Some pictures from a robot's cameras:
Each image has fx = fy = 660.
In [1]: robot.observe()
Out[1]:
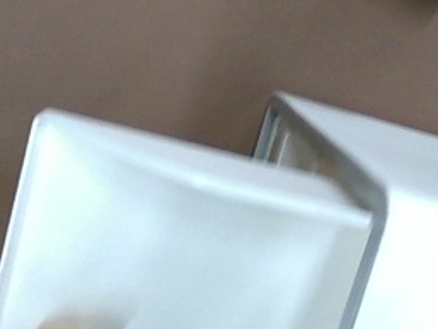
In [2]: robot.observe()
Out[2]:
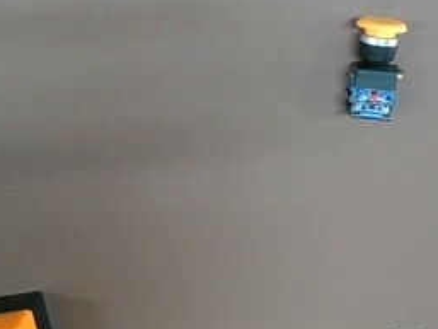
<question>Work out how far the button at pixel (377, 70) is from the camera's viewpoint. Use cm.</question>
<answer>50.6</answer>
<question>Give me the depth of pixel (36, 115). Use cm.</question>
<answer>54.8</answer>
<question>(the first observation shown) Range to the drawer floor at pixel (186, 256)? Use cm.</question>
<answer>32.8</answer>
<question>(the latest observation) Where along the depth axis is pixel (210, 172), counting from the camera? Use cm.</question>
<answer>55.9</answer>
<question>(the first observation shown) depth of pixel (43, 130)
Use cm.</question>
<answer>30.5</answer>
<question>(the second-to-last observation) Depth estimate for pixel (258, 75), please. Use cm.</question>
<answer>51.6</answer>
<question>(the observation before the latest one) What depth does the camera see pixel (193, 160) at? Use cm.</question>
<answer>28.3</answer>
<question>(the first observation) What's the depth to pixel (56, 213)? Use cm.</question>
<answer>31.8</answer>
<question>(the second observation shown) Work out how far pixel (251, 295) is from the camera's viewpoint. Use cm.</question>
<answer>59.5</answer>
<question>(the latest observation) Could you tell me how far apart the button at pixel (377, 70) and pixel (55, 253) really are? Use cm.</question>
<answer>31.5</answer>
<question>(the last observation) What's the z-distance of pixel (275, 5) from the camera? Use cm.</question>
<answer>51.2</answer>
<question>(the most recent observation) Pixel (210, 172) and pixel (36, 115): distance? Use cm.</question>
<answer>15.1</answer>
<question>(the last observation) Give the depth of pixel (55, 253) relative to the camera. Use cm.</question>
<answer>58.7</answer>
